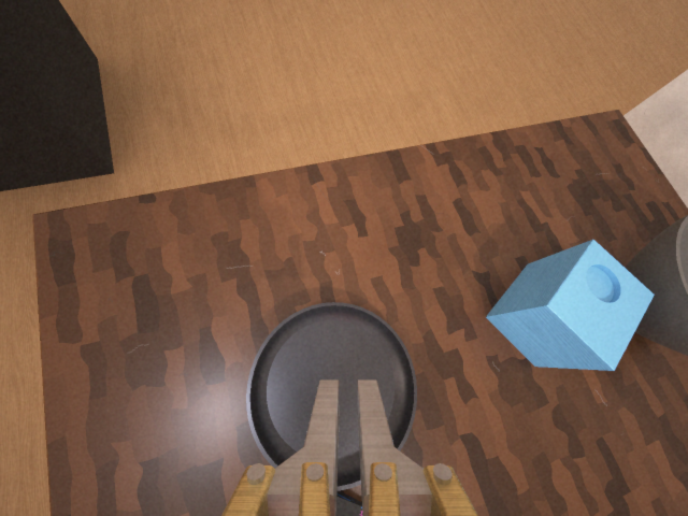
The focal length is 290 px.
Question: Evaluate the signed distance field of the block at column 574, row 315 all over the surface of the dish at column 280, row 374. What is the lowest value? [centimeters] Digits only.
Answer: 8.3

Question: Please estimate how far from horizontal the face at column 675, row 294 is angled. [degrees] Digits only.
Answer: 77

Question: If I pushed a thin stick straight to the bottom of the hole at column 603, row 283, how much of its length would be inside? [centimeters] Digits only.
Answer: 0.5

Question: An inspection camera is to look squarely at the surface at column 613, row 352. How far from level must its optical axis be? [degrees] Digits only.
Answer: 90

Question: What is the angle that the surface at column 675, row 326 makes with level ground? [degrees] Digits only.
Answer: 69

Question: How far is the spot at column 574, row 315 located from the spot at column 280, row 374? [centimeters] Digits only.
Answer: 19.7

